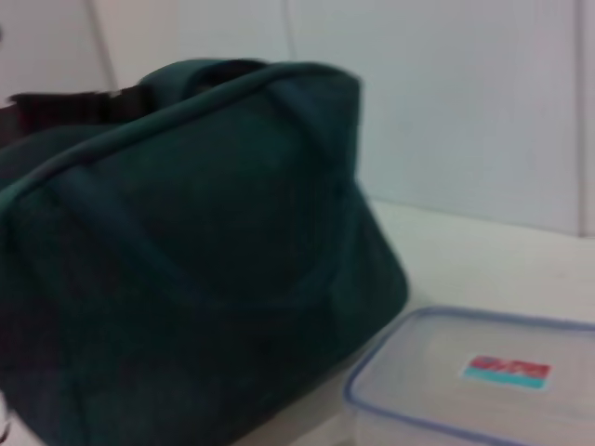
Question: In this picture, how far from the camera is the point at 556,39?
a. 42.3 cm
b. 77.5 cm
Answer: a. 42.3 cm

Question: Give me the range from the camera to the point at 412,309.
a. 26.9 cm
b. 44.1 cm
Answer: b. 44.1 cm

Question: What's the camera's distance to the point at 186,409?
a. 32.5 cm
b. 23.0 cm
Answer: a. 32.5 cm

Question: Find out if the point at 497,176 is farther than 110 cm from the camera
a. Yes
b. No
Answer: b. No

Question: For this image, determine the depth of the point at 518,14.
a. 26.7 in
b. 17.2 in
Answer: b. 17.2 in

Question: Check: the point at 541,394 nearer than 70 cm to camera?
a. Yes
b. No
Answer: a. Yes

